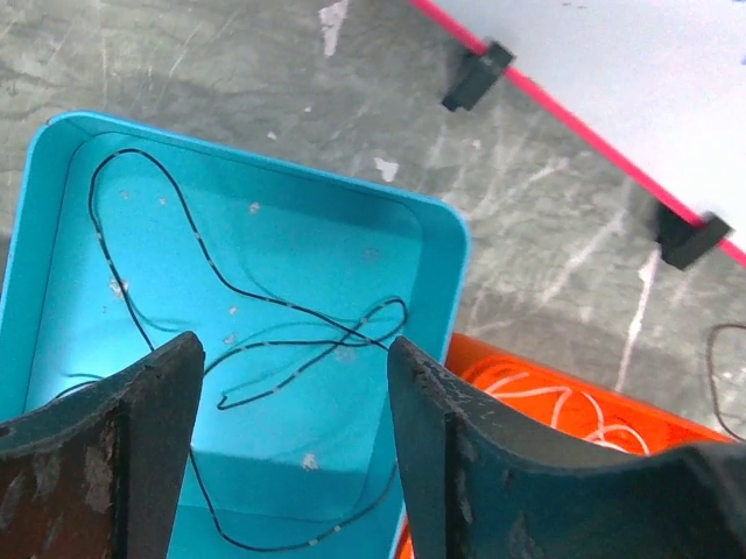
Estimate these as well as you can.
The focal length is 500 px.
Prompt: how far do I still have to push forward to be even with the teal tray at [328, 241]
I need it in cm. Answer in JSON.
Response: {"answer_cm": 10.4}

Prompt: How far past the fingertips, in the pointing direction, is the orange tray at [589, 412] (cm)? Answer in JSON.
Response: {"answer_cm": 5.2}

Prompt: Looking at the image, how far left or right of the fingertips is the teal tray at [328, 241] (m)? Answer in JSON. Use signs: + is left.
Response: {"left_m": -0.012}

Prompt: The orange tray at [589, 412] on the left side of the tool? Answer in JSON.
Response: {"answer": false}

